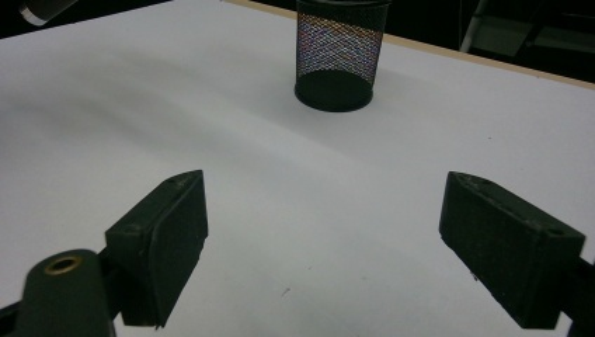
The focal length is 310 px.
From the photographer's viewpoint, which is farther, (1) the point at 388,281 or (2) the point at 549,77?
(2) the point at 549,77

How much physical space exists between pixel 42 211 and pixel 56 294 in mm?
203

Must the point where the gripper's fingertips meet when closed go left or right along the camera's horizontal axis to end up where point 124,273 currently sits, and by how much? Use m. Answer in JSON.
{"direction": "left", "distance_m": 0.044}

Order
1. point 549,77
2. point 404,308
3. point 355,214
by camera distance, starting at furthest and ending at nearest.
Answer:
point 549,77, point 355,214, point 404,308

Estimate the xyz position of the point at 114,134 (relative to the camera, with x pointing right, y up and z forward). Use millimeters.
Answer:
(-161, 30, 268)

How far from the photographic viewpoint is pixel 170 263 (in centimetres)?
7.0

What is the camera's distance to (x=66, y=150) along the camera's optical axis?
250 millimetres

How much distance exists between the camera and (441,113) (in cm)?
30.5

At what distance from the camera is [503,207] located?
73 mm

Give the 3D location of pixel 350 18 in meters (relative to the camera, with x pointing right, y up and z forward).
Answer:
(0.042, 0.117, 0.240)

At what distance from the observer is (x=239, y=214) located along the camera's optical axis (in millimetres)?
207

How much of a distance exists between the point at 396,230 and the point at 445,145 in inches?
4.43

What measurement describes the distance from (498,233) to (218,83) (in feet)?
1.05

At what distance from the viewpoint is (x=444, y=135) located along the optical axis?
27.7 centimetres

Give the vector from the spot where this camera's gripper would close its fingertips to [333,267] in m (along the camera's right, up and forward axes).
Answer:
(0.013, -0.052, 0.067)

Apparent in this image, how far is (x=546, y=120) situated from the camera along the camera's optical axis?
29.9cm

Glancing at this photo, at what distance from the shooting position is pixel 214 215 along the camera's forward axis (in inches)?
8.10

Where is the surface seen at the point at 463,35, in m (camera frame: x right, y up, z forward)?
(0.871, 0.690, 1.582)

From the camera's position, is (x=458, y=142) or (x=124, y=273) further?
(x=458, y=142)

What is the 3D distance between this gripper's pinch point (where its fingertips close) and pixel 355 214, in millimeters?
104

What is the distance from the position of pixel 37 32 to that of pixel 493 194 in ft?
1.94

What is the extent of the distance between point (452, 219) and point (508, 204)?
20 mm

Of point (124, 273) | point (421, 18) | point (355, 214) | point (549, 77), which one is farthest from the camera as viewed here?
point (421, 18)

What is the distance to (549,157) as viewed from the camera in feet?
0.84

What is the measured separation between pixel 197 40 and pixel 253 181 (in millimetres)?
303

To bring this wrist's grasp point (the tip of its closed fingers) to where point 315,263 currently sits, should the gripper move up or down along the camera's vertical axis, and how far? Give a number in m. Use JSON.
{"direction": "down", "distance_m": 0.050}

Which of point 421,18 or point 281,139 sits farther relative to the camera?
point 421,18
